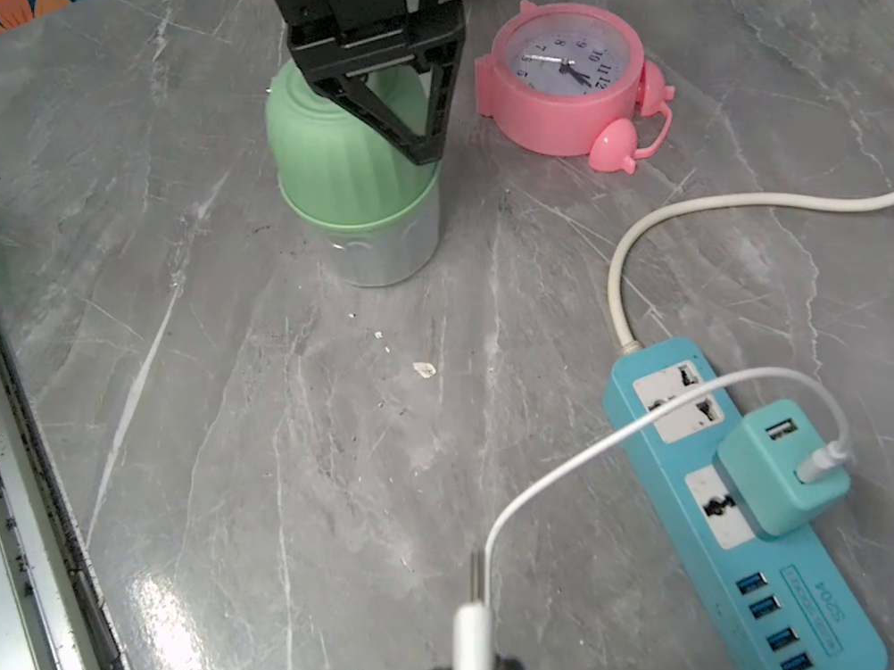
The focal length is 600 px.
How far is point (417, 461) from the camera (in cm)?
32.0
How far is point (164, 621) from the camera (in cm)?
28.8
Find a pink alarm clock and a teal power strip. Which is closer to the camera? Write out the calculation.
Pink alarm clock: pixel (564, 70), depth ~ 41.6 cm
Teal power strip: pixel (807, 649), depth ~ 24.2 cm
Depths: 24.2 < 41.6
Answer: teal power strip
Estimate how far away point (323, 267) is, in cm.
38.5
